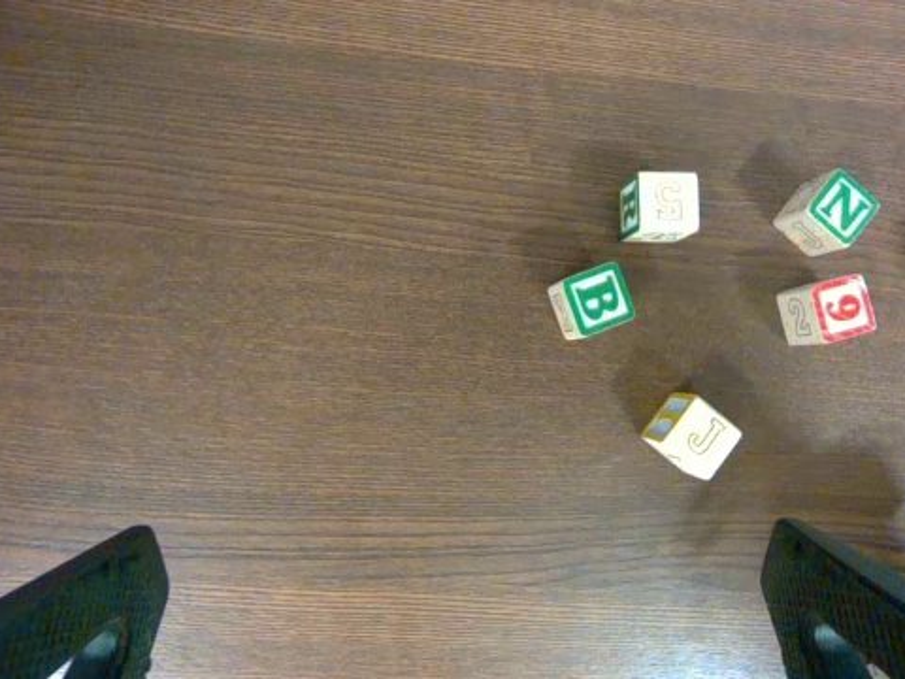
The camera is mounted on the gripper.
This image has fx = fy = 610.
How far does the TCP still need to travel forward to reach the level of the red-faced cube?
Approx. 0.212 m.
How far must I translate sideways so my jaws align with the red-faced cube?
My estimate is 0.181 m right.
